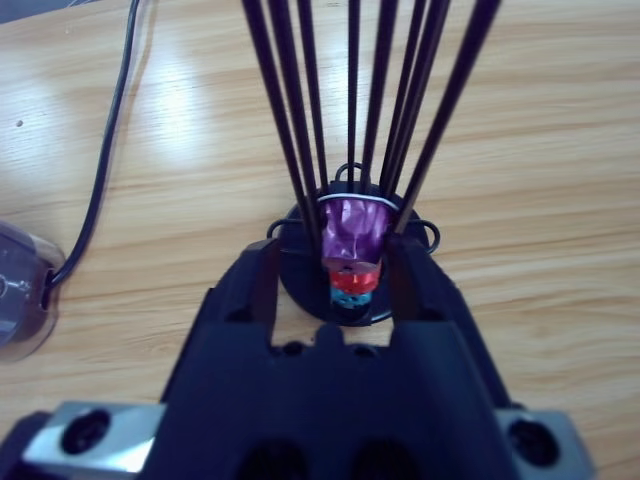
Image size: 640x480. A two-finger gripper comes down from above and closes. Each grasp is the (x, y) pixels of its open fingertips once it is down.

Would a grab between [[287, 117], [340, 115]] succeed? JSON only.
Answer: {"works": true}

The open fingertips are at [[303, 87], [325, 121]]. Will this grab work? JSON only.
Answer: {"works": true}

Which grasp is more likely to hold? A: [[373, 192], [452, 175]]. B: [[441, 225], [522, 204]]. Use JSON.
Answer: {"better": "A", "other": "misses"}

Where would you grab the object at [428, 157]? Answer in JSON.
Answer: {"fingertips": [[378, 178], [448, 203]]}

